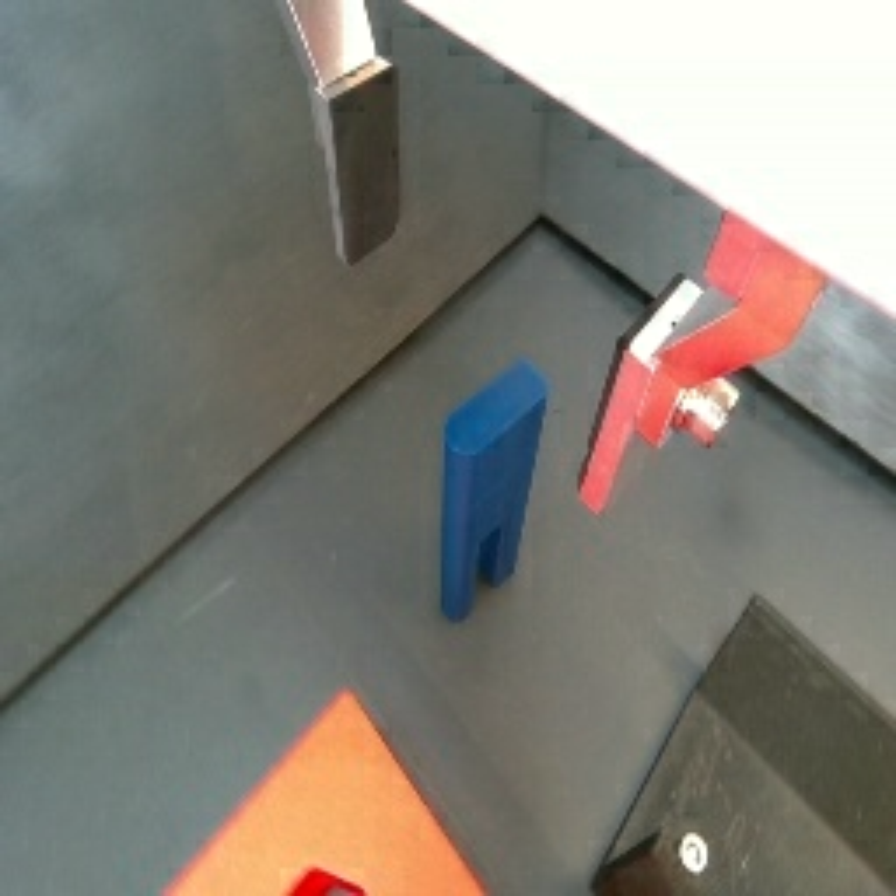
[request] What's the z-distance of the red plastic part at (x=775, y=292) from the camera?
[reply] 3.4 inches
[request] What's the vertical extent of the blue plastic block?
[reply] 4.0 inches
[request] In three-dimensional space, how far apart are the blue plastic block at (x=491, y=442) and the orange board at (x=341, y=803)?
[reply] 3.9 inches
